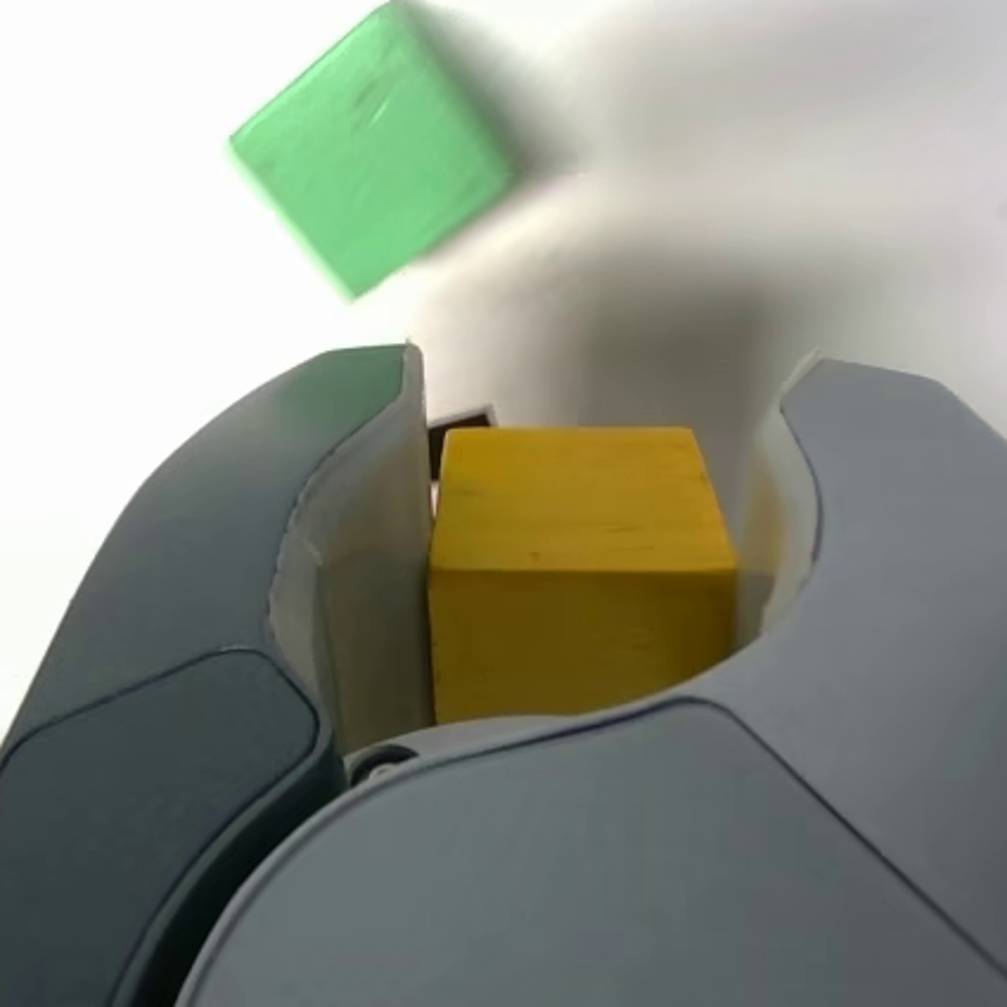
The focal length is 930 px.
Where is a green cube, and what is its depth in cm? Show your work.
Pixel: (375, 155)
Opposite edges: (287, 218), (460, 86)
Span in the image = sqrt((460 - 287)^2 + (218 - 86)^2) = 218 px
True span ≈ 4.1 cm
Depth = focal length * true span / span in the image = 930 * 4.1 / 218 = 17.5 cm
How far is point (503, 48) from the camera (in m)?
0.197
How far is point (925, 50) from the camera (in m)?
0.191
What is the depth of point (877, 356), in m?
0.223
